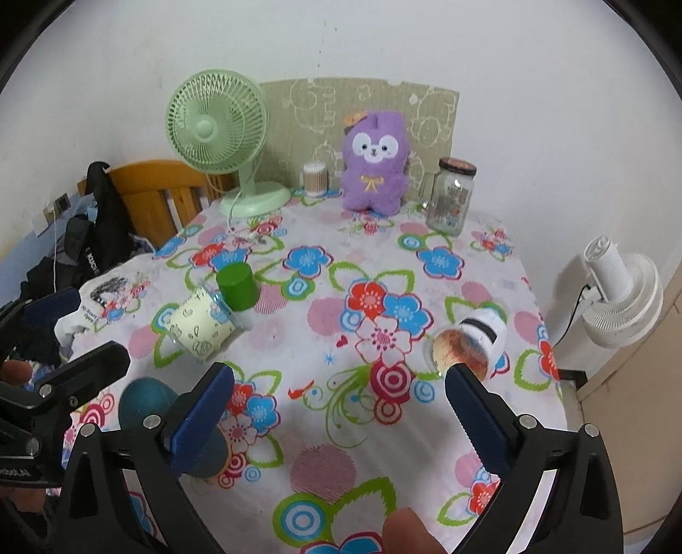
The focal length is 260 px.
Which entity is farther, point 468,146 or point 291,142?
point 291,142

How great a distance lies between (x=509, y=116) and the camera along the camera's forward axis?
0.380 m

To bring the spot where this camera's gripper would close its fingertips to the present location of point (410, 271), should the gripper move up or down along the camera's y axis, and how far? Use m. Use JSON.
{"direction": "up", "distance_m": 0.067}

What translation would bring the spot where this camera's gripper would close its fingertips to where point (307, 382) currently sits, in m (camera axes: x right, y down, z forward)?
(-0.034, 0.058, 0.133)

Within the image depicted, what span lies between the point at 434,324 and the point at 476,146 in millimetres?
427

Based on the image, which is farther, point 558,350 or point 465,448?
point 558,350

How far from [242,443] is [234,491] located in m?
0.052

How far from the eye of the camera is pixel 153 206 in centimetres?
72.9

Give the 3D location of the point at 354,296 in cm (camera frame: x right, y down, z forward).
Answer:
(2.1, 0.7, 35.3)

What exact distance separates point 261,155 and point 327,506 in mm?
622

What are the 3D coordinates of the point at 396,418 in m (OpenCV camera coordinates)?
(0.056, 0.124, 0.231)

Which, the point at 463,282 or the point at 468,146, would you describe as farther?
the point at 468,146

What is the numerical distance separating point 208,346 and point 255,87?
40.4cm

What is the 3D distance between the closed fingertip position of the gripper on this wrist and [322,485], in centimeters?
14.6

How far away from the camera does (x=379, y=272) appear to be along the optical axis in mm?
390

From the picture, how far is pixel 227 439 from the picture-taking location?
0.693 feet

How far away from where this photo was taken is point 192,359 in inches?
10.83

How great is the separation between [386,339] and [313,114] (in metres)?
0.509

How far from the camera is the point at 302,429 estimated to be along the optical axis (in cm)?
22.4

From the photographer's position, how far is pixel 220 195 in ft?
2.100

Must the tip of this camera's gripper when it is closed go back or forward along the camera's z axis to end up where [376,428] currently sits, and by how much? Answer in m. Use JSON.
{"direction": "forward", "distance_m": 0.096}

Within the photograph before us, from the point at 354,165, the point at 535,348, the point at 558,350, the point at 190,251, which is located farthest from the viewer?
the point at 558,350

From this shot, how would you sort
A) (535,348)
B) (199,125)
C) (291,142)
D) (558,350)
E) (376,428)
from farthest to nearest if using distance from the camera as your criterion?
(558,350), (291,142), (199,125), (535,348), (376,428)

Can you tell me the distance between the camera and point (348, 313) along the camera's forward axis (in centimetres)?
33.0

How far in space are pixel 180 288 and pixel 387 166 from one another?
1.411ft

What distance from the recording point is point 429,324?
0.317 meters

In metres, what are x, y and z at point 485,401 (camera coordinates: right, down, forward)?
(0.052, 0.039, 0.077)
